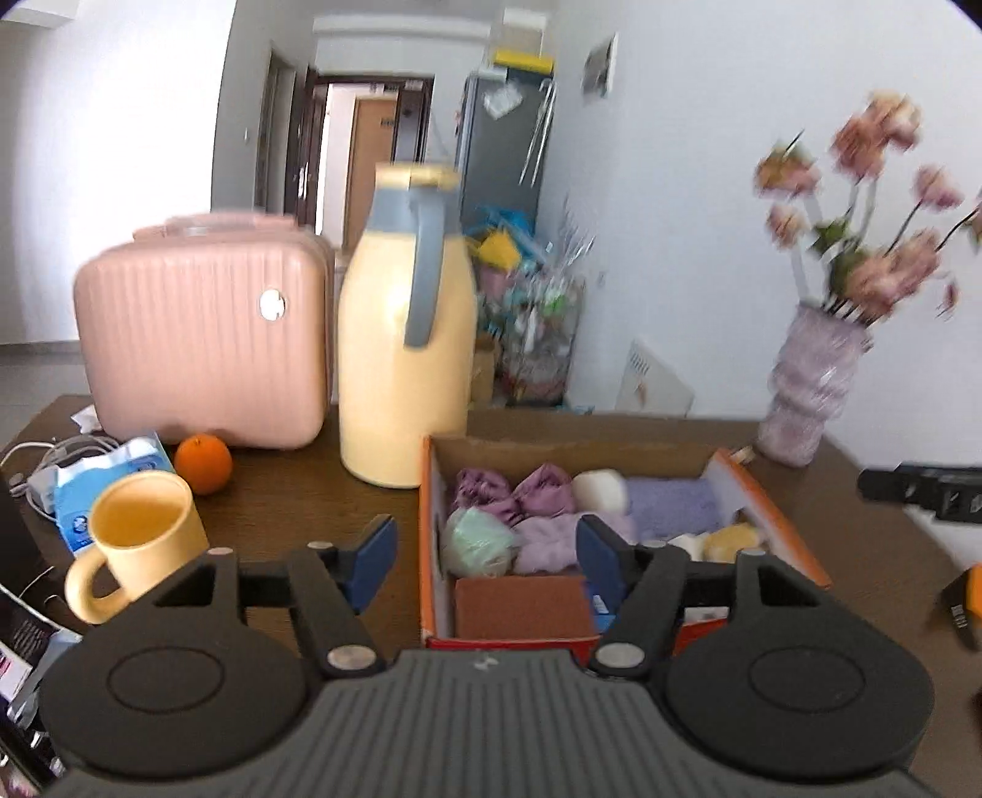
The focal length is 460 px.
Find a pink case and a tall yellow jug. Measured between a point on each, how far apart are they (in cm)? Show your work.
Pink case: pixel (203, 330), depth ≈ 38.1 cm
Tall yellow jug: pixel (399, 344), depth ≈ 38.6 cm
Offset in the image plane ≈ 20.3 cm
Depth offset = 38.6 − 38.1 = 0.5 cm
Distance = √(offset in the image plane² + depth offset²) = √(20.3² + 0.5²) = 20.3 cm
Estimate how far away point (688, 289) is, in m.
1.24
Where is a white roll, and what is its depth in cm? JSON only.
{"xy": [601, 490], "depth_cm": 40.7}
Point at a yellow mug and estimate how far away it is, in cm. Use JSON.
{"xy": [142, 533], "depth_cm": 29.5}
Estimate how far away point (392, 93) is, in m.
3.76
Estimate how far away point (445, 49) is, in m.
3.31
